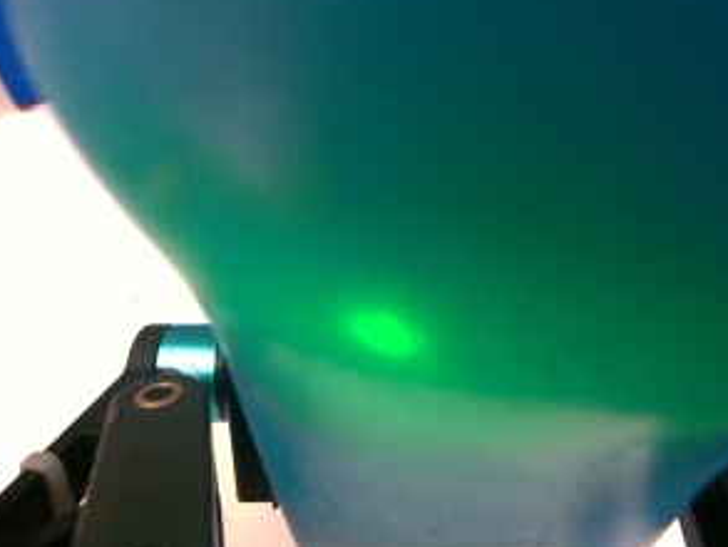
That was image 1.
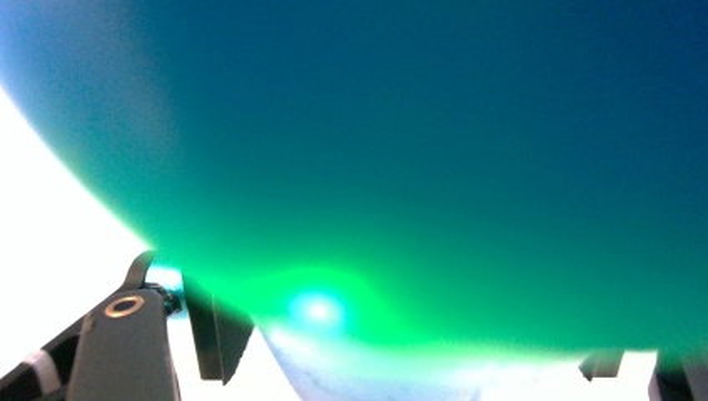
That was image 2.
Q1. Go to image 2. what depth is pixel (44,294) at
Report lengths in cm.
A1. 18.3 cm.

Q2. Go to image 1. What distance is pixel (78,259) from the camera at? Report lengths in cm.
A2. 25.2 cm.

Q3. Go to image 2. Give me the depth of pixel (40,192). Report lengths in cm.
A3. 22.8 cm.

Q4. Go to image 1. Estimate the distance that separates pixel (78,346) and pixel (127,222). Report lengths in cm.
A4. 7.3 cm.

